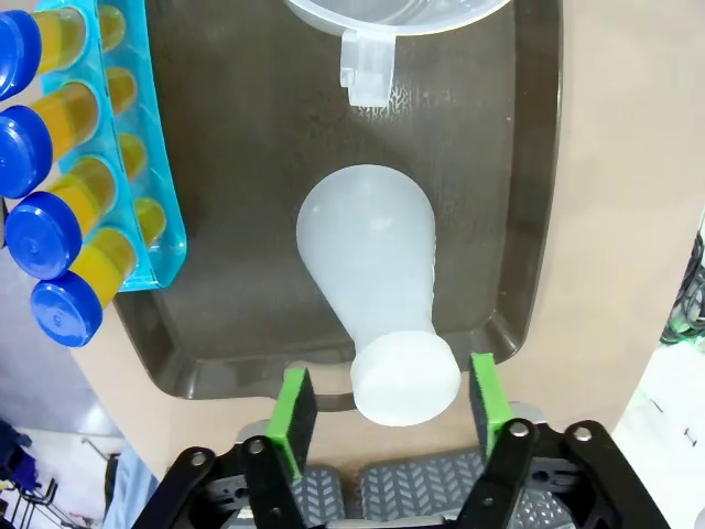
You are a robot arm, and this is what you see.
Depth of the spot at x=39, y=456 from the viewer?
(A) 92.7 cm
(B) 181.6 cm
B
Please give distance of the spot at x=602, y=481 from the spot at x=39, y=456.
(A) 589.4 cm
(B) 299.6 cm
B
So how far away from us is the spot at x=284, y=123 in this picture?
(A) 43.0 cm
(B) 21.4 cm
B
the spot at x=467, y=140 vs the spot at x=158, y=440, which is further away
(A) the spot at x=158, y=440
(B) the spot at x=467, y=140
A
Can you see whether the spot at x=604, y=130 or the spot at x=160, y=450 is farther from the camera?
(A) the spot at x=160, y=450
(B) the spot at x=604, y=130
A
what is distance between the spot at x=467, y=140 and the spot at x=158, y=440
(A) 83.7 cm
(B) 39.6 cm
B
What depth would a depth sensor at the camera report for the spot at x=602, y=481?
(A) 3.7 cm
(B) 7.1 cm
B
